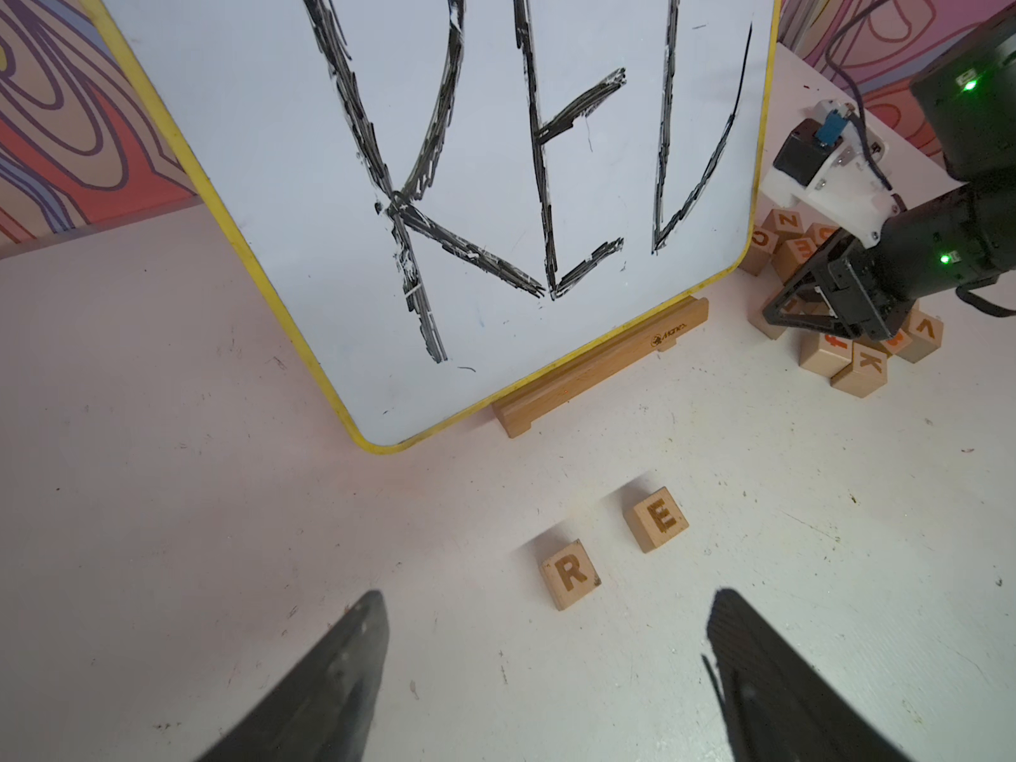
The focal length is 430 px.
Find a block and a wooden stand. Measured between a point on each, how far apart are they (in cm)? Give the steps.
Block: at (569, 573), depth ≈ 28.0 cm
Wooden stand: at (650, 337), depth ≈ 34.2 cm
Gap in the image plane ≈ 16.5 cm
Depth gap = 34.2 - 28.0 = 6.2 cm
Total distance = sqrt(gap in the image plane^2 + depth gap^2) = sqrt(16.5^2 + 6.2^2) = 17.6 cm
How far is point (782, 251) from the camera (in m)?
0.444
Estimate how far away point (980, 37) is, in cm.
20.6
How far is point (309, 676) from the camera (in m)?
0.069
